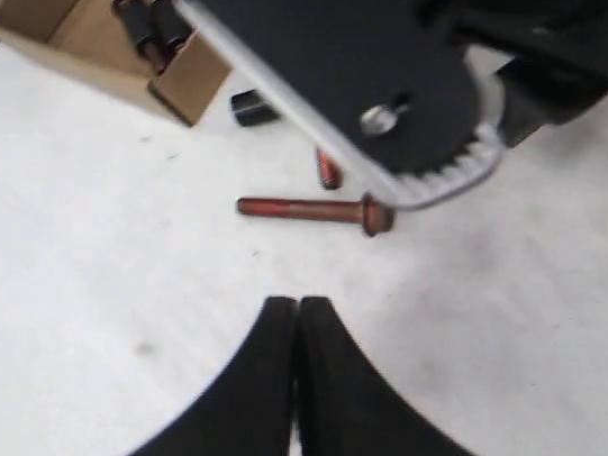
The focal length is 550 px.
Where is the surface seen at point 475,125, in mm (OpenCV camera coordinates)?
(29, -17, 94)

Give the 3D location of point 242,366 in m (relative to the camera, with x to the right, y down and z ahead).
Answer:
(-0.010, 0.021, 0.087)

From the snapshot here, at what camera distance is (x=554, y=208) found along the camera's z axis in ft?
0.70

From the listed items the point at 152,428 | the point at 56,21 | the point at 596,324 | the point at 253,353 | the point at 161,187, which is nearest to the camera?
the point at 253,353

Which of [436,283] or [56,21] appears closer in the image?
[436,283]

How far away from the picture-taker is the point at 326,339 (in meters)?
0.10

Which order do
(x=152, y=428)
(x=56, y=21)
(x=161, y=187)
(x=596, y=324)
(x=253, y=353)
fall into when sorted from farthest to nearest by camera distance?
(x=56, y=21), (x=161, y=187), (x=152, y=428), (x=596, y=324), (x=253, y=353)

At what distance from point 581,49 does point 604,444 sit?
5.00 inches

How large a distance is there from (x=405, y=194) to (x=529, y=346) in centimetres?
13.0

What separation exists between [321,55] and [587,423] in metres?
0.16

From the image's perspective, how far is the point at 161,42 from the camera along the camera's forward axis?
12.09 inches

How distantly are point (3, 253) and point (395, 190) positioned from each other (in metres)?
0.28

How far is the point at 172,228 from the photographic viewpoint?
27.2cm

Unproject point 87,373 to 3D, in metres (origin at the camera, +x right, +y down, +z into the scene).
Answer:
(-0.099, 0.066, 0.259)

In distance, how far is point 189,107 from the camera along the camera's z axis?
0.28 metres

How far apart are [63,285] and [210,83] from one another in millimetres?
128

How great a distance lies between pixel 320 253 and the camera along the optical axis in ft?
0.79

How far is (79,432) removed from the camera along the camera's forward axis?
0.820 ft

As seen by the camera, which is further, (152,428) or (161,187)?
(161,187)

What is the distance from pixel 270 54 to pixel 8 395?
0.811 ft

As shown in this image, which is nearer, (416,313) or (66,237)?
(416,313)

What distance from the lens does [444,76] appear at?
0.303 ft

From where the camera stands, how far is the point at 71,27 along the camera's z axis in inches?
14.09
